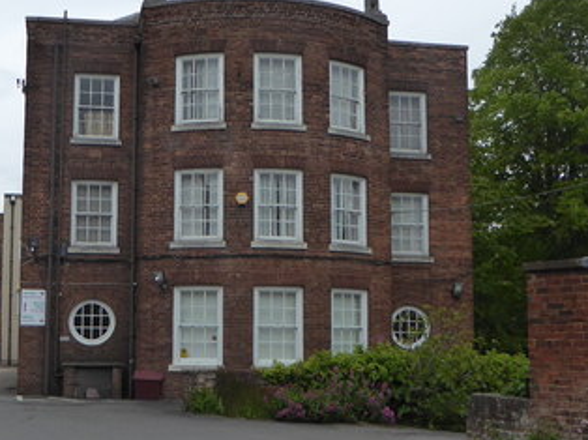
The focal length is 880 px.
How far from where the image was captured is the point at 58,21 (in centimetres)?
2375

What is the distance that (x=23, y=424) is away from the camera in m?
15.5

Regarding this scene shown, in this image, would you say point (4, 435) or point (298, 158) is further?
point (298, 158)

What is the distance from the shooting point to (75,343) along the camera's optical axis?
22.7 m

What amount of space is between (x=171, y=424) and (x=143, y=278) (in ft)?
23.2

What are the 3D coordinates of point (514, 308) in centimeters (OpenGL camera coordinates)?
(768, -314, -3248)

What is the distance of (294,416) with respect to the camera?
17343 mm

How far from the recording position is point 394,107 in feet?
86.6

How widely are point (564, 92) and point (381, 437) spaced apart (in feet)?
64.5

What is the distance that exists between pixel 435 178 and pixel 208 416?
11.2 metres

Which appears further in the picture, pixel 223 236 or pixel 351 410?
pixel 223 236

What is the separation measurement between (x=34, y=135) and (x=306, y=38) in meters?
7.61

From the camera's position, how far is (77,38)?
23.8 m

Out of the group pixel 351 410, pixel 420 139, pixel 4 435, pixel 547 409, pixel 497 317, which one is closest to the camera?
pixel 547 409

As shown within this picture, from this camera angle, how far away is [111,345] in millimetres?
22889

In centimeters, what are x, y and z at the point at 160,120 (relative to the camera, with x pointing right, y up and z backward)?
(-350, 260, -2297)

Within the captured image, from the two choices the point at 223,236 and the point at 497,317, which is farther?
the point at 497,317

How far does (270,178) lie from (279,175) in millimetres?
263

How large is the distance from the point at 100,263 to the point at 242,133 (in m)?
5.10

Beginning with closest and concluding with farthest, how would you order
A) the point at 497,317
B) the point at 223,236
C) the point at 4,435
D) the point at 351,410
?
the point at 4,435 → the point at 351,410 → the point at 223,236 → the point at 497,317

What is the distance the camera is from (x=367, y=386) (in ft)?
58.3

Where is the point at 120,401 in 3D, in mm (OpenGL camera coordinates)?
(-4241, -4466, -21237)

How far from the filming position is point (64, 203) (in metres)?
23.1
